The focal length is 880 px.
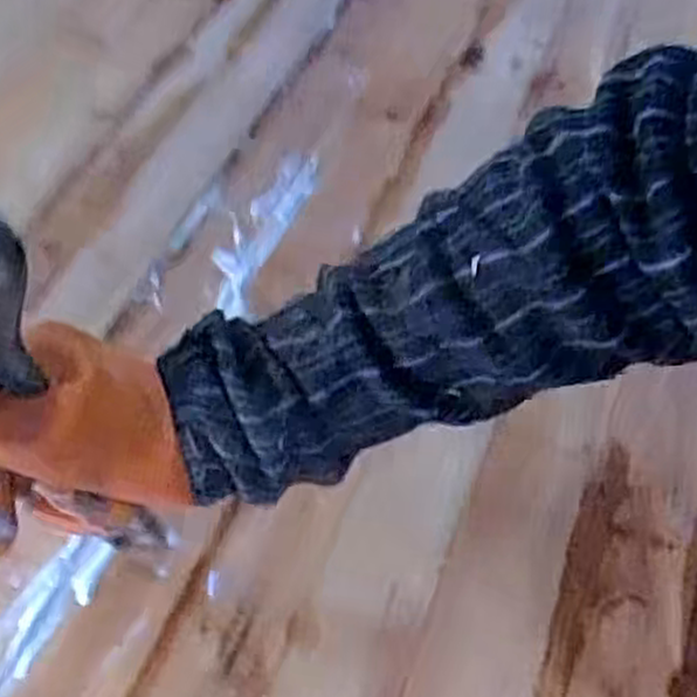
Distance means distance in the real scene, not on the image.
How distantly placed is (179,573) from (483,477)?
169mm

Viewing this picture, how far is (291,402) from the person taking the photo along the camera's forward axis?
0.332 meters

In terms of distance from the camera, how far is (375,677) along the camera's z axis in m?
0.418

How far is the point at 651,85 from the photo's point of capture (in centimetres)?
31.4

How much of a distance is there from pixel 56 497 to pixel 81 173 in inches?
13.46

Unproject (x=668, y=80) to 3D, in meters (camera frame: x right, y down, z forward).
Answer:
(0.108, -0.091, 0.315)

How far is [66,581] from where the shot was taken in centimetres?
42.9

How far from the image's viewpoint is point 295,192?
0.606 meters

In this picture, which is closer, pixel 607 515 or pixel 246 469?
pixel 246 469

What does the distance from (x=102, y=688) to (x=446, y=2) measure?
24.76 inches

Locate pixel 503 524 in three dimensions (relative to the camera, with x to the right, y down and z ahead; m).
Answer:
(0.080, 0.093, 0.475)

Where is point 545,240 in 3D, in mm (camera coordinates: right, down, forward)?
(68, -38, 319)

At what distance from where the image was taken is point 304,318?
345mm

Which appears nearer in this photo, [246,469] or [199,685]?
[246,469]

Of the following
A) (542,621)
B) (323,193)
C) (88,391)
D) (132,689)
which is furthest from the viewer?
(323,193)

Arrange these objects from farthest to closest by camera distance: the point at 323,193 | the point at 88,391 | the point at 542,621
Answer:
the point at 323,193 → the point at 542,621 → the point at 88,391

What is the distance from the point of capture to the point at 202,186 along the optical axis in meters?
0.602

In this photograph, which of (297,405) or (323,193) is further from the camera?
(323,193)

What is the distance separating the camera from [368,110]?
66.7 cm

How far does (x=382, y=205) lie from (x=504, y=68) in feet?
0.583

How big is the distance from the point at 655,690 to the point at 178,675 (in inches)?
8.81

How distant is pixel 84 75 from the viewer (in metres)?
0.639

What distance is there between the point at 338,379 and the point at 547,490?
0.657ft
